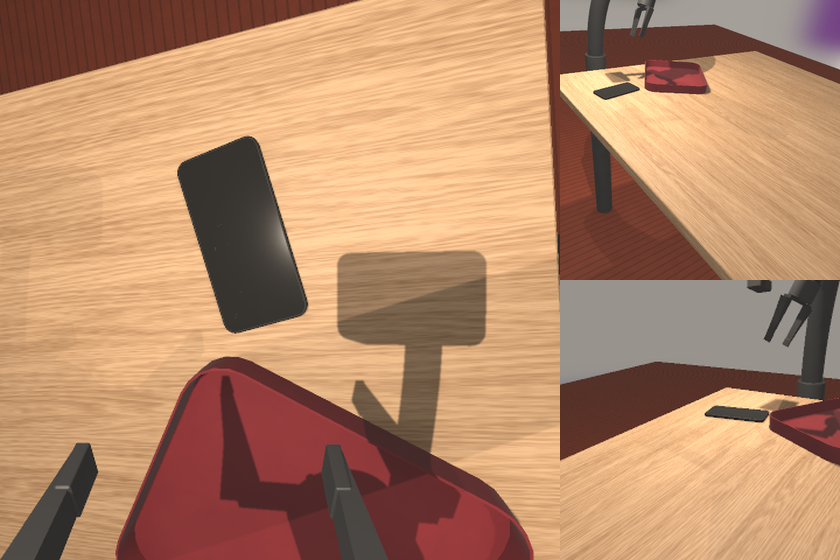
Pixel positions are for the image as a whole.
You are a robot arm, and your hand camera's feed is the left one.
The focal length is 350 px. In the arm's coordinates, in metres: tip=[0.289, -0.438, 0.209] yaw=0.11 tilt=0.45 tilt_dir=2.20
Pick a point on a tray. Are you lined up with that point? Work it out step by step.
Tray: pixel (271, 487)
Where the gripper would land: (280, 336)
Gap right in the image ≈ -0.005 m
Gap up in the image ≈ -0.136 m
Image right, in the arm's axes = (cos(yaw), sin(yaw)) = (cos(0.11), sin(0.11)) = (0.994, 0.110)
Image up, in the arm's axes = (-sin(yaw), cos(yaw)) = (-0.110, 0.994)
Move = gap right · image right + gap up · image up = -0.005 · (0.994, 0.110) + (-0.136) · (-0.110, 0.994) = (0.010, -0.136) m
Target = tip + move = (0.289, -0.438) + (0.010, -0.136) = (0.299, -0.574) m
Length of the move = √(0.010² + (-0.136)²) = 0.136 m
Lined up (within 0.02 m)? 0.136 ≥ 0.02, so no
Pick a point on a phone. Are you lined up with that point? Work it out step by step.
Phone: pixel (242, 236)
Where the gripper would land: (280, 336)
Gap right in the image ≈ -0.033 m
Gap up in the image ≈ 0.087 m
Image right, in the arm's axes = (cos(yaw), sin(yaw)) = (cos(0.11), sin(0.11)) = (0.994, 0.110)
Image up, in the arm's axes = (-sin(yaw), cos(yaw)) = (-0.110, 0.994)
Move = gap right · image right + gap up · image up = -0.033 · (0.994, 0.110) + 0.087 · (-0.110, 0.994) = (-0.042, 0.083) m
Target = tip + move = (0.289, -0.438) + (-0.042, 0.083) = (0.247, -0.355) m
Length of the move = √((-0.042)² + 0.083²) = 0.093 m
Lined up (within 0.02 m)? 0.093 ≥ 0.02, so no
